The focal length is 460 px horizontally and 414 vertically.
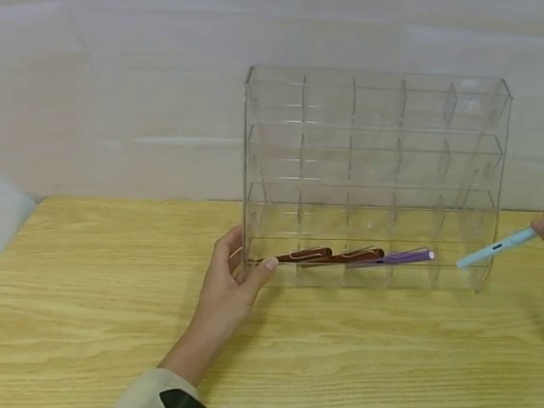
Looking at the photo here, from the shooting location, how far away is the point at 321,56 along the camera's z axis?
50.7 cm

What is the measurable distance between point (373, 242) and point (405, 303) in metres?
0.108

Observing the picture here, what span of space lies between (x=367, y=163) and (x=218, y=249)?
0.241 meters

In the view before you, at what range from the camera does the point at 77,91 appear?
59.7 cm

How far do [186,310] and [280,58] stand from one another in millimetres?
352

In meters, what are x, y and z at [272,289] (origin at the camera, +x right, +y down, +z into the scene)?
(0.002, 0.122, 0.623)

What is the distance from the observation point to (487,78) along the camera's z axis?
504mm

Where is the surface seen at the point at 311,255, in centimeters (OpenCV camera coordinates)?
(4.7, 6.7, 54.8)

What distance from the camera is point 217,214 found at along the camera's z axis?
0.734m

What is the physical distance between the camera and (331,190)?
0.672 m

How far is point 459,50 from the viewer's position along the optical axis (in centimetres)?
48.4

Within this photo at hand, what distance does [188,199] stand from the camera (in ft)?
2.463

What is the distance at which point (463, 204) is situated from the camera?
2.136ft

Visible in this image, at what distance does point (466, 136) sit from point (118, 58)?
1.435 ft

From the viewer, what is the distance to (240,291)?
531 millimetres

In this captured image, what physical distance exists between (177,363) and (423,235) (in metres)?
0.368

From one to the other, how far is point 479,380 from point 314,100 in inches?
16.06

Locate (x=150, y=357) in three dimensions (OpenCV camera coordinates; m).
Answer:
(-0.131, 0.189, 0.577)
